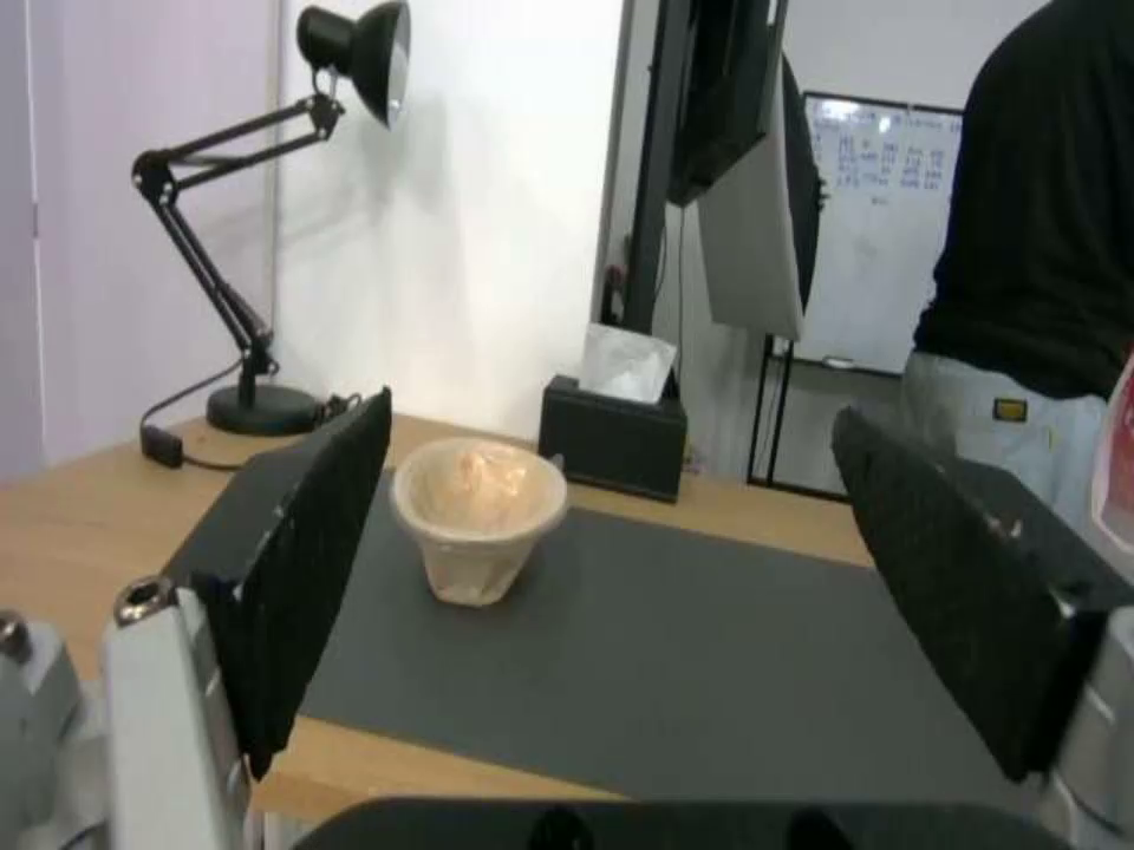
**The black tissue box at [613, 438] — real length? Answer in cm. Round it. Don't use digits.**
nineteen centimetres

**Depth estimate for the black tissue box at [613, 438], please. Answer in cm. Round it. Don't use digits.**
seventy-seven centimetres

